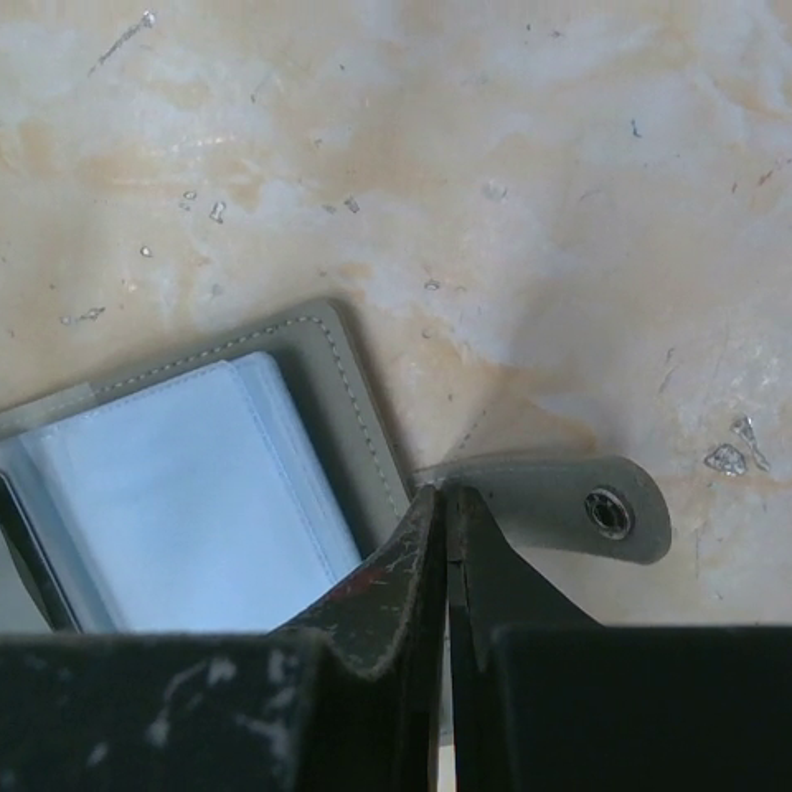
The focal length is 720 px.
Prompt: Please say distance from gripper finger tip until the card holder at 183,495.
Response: ~0.061m.

